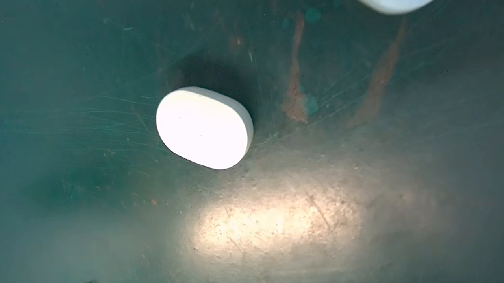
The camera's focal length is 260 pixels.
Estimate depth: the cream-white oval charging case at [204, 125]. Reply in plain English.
Around 156 millimeters.
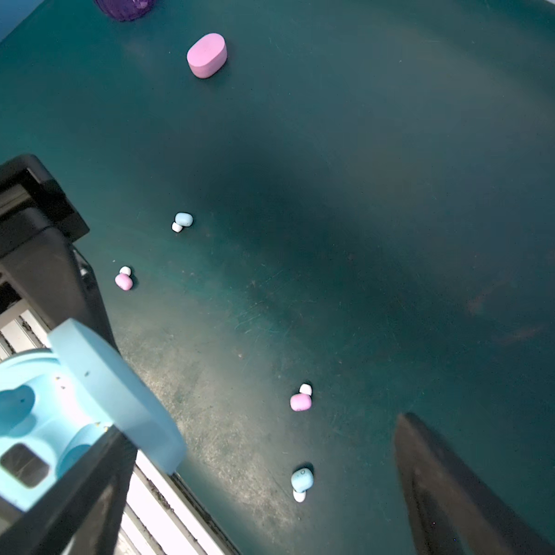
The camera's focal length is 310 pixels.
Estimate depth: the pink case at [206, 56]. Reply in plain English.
Around 435 millimeters.
